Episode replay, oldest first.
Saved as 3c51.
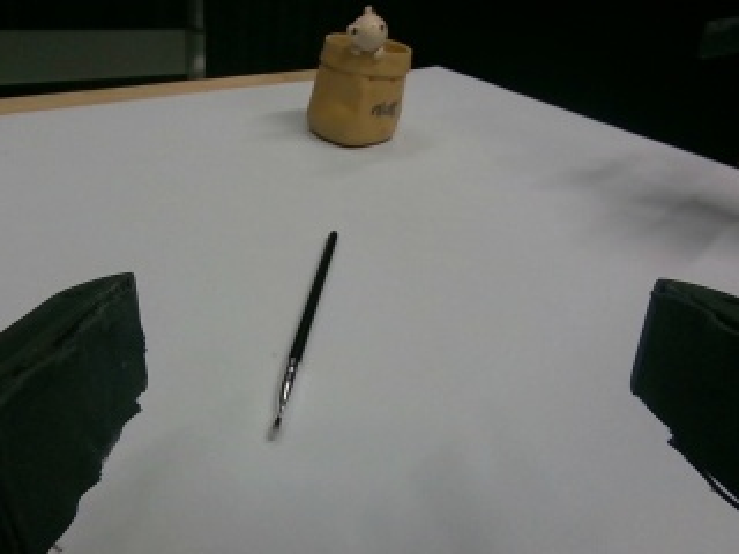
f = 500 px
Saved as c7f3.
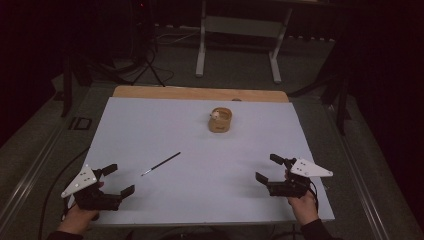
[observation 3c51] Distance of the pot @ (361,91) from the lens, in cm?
roughly 40.4 centimetres
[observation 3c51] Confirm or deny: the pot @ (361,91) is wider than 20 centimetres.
no
